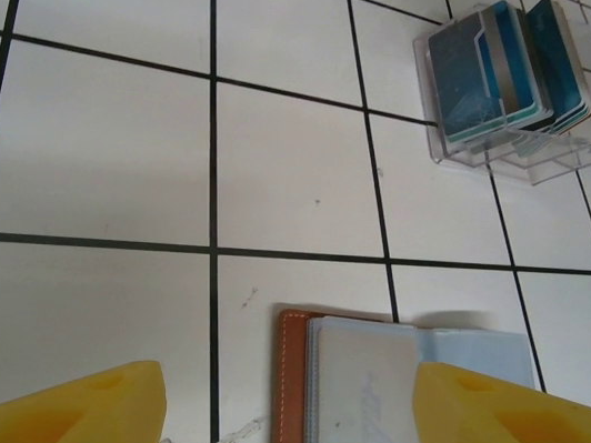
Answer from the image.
* **deeper of the surface at (559, 19) and the surface at (139, 41):** surface at (559, 19)
* **deeper of the surface at (292, 116) and the surface at (451, 379):** surface at (292, 116)
* **deeper of the surface at (272, 296) and the surface at (572, 272):** surface at (572, 272)
